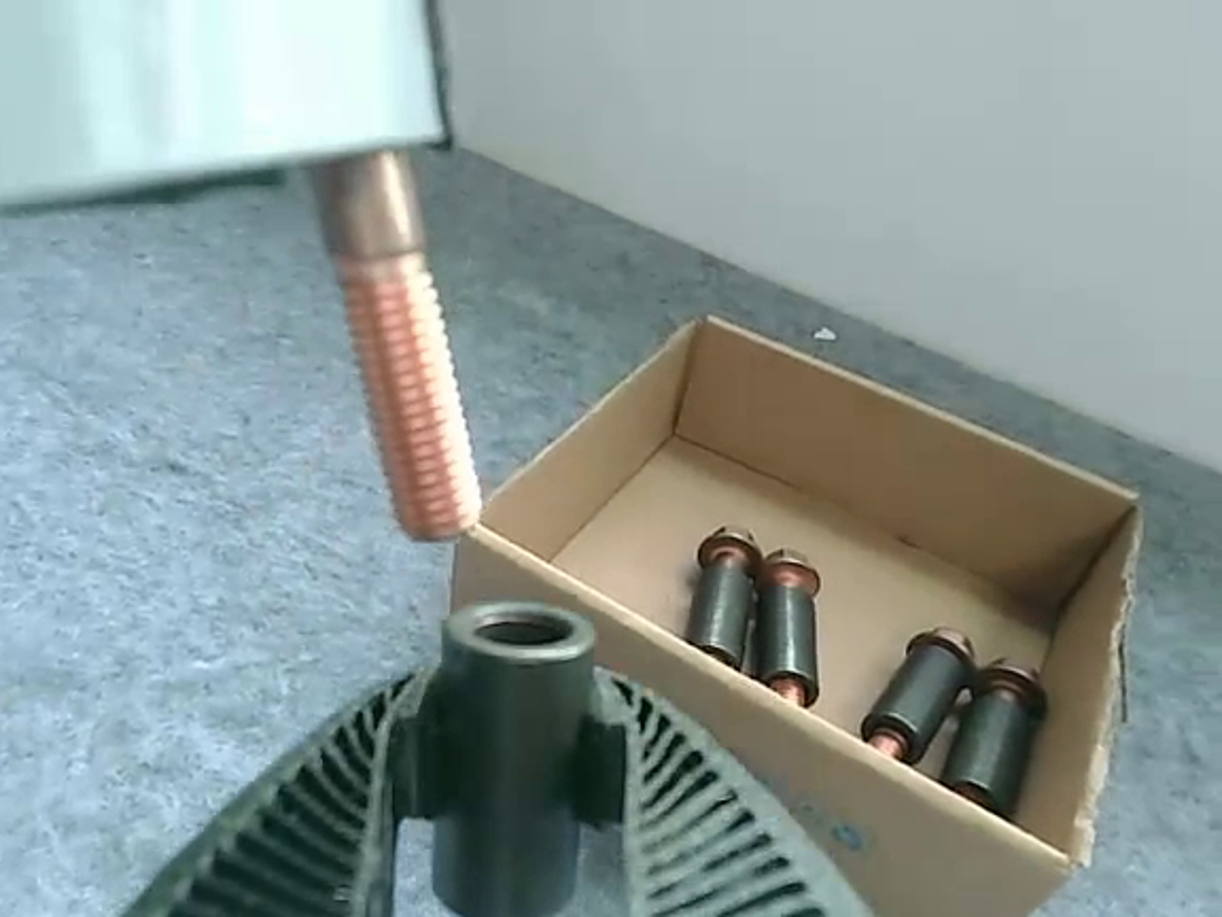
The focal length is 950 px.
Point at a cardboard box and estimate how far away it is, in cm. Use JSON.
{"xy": [932, 521], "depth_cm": 33.1}
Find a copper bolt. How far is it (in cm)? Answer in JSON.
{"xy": [370, 211], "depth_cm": 9.3}
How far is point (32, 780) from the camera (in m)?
0.229
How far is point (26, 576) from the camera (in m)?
0.275
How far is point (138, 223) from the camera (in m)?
0.437
